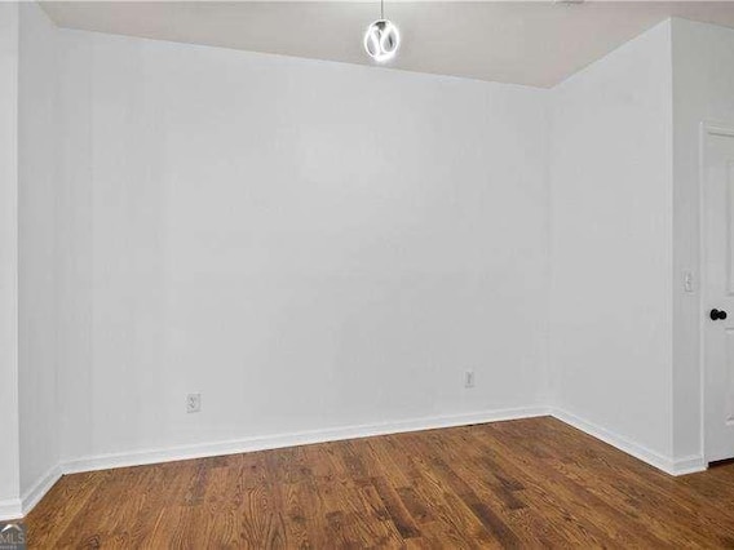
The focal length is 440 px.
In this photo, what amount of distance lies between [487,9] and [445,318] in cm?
208

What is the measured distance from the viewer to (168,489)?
8.08 feet

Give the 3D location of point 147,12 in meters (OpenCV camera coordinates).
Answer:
(-1.27, -1.52, 2.51)

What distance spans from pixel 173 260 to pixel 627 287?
10.0ft

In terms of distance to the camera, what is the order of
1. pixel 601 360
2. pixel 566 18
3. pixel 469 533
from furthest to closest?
pixel 601 360, pixel 566 18, pixel 469 533

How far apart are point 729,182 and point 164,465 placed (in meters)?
4.05

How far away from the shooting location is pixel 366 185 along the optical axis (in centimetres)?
325

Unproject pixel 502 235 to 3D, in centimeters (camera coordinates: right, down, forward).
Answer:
(110, -32, 359)

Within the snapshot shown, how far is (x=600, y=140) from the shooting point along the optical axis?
3233 mm

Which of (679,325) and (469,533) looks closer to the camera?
(469,533)

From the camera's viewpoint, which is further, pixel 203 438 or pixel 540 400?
pixel 540 400

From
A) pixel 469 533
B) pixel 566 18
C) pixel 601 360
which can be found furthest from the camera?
pixel 601 360

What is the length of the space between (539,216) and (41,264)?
11.7ft

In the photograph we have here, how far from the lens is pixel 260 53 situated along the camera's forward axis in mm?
3011

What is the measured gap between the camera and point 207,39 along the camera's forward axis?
2823 millimetres

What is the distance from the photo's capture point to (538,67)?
3301mm

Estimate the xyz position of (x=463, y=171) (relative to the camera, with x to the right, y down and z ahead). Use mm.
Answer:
(764, -827, 3491)

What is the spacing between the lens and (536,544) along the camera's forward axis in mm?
2000

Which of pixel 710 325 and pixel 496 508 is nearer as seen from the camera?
pixel 496 508

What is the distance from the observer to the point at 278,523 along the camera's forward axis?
215 centimetres

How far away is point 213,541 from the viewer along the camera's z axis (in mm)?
2007

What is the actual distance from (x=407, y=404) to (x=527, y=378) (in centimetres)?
109

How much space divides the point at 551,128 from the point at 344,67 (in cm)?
181
